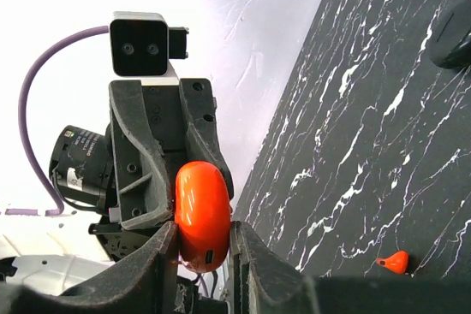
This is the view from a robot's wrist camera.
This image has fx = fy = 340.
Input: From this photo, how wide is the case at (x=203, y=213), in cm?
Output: 2.3 cm
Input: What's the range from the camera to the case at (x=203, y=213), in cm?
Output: 13.0 cm
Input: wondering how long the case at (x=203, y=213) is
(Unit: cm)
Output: 4.7 cm
